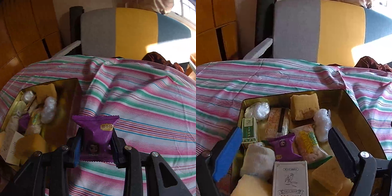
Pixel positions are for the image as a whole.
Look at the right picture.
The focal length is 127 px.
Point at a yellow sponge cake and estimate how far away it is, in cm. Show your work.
Position in the image: (304, 106)
Endpoints: (290, 108), (319, 106)
Size in pixels = √((319 - 290)² + (108 - 106)²) = 29 px
Real size ≈ 7.3 cm
Depth = focal length × real size / size in pixels = 127 × 7.3 / 29 = 32.0 cm
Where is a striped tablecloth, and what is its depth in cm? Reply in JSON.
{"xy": [207, 93], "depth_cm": 41.6}
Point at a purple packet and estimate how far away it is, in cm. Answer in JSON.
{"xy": [284, 147], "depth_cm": 22.1}
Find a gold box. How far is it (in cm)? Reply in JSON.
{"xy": [357, 114], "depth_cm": 26.5}
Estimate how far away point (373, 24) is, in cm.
73.2
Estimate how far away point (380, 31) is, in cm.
73.8
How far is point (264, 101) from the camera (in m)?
0.322
